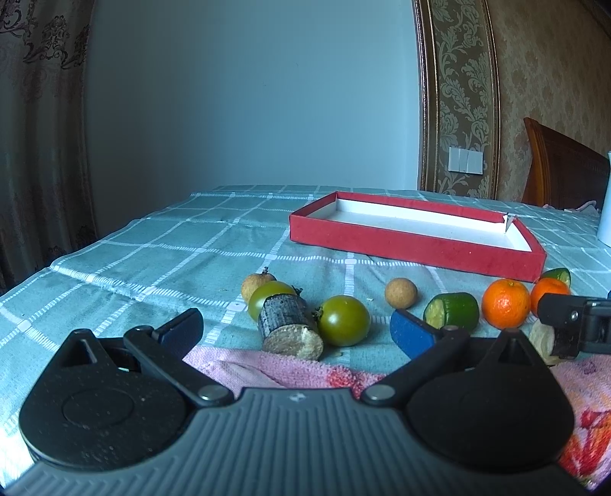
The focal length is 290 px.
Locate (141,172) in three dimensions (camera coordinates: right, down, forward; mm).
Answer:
(-562, -249, 894)

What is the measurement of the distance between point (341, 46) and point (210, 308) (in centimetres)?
97.0

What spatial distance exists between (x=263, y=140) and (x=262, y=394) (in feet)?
3.068

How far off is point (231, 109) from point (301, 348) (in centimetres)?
90.1

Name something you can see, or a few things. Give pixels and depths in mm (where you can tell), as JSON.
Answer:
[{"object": "longan", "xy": [254, 284]}, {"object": "green tomato", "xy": [344, 321], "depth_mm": 167}, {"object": "pink towel", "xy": [267, 368], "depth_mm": 141}, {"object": "cucumber chunk", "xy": [453, 311], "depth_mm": 167}]

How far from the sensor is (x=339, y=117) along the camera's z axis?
901mm

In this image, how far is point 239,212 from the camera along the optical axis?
1.638 ft

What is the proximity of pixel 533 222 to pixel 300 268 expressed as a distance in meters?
0.564

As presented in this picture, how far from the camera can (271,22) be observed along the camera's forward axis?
2.532ft

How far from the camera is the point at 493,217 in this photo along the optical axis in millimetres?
391

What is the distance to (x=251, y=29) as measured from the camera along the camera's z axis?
0.777m

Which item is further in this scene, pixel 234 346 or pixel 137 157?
pixel 137 157

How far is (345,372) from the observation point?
0.426ft

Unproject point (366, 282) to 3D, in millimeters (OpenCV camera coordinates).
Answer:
(66, 39, 264)

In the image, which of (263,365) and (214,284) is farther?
(214,284)

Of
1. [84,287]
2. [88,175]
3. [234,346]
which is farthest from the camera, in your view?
[88,175]

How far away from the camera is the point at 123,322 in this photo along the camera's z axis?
0.186 m

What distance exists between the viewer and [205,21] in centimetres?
74.8
